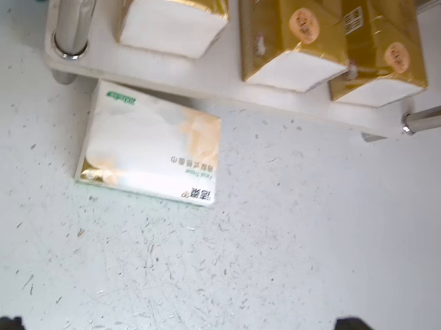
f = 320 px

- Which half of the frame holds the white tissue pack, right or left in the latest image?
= left
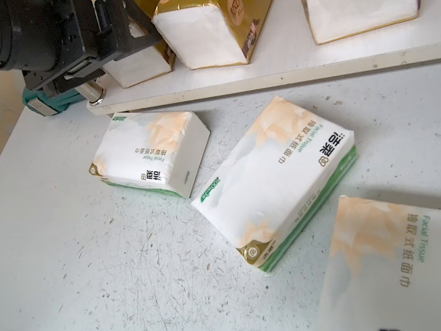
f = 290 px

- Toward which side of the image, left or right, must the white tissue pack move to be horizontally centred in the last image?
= right
